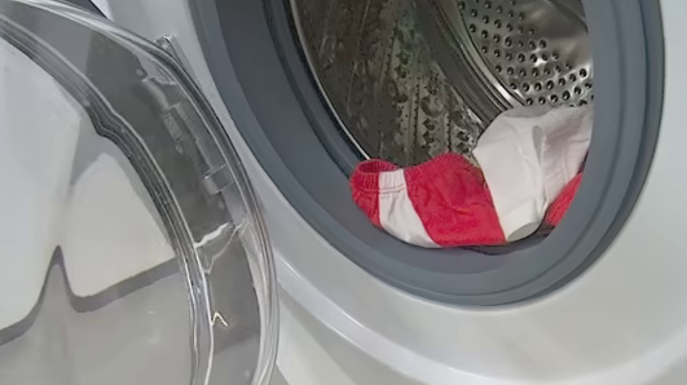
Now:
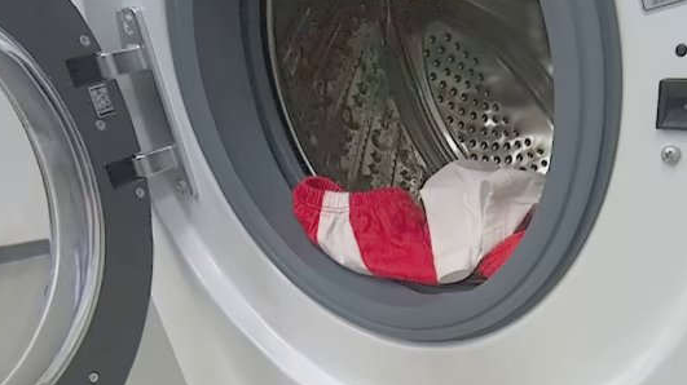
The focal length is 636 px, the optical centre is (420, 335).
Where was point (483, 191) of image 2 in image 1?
[536, 138]
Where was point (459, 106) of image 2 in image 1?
[505, 52]
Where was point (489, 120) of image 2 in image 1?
[539, 59]
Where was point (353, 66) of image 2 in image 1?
[390, 38]
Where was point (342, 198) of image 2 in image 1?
[397, 176]
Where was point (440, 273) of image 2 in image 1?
[507, 231]
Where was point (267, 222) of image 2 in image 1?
[330, 216]
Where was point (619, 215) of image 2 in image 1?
[680, 134]
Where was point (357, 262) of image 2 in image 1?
[423, 237]
